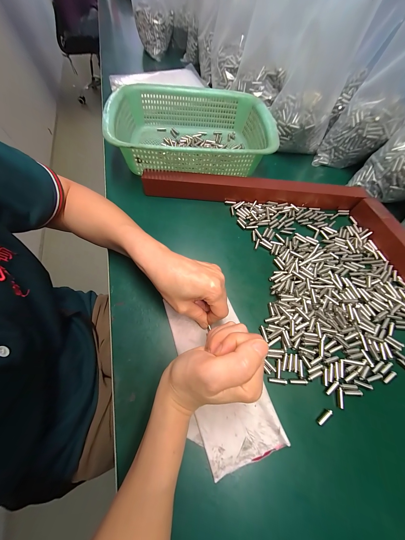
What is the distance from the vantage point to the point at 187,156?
1.017 ft

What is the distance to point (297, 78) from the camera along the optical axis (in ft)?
1.402

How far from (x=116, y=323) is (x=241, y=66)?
65.4 cm

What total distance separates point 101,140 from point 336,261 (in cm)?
254.8

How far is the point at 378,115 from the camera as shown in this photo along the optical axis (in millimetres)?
341

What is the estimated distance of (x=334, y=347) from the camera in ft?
0.792

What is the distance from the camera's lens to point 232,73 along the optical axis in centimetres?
46.6

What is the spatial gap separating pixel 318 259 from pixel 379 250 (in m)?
0.114

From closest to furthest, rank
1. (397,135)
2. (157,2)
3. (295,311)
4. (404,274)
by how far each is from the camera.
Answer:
(295,311), (404,274), (397,135), (157,2)

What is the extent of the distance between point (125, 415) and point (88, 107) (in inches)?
101.43

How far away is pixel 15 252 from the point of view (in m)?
0.212

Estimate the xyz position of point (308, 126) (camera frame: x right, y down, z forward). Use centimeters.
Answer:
(20.8, -28.1, 36.4)

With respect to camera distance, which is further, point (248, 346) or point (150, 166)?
point (150, 166)

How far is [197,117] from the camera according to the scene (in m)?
0.422

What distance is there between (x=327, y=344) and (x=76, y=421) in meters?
0.397

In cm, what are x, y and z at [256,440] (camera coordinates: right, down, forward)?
(5.6, 17.9, 19.5)

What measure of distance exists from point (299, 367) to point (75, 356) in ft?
1.161

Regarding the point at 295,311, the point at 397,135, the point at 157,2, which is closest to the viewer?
the point at 295,311

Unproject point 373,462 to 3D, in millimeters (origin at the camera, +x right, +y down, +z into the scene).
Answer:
(221, 248, 240)

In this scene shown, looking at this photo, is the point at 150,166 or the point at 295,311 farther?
the point at 150,166

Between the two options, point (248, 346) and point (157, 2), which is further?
point (157, 2)

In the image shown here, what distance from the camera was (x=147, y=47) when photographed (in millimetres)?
600

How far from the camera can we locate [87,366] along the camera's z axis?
337mm
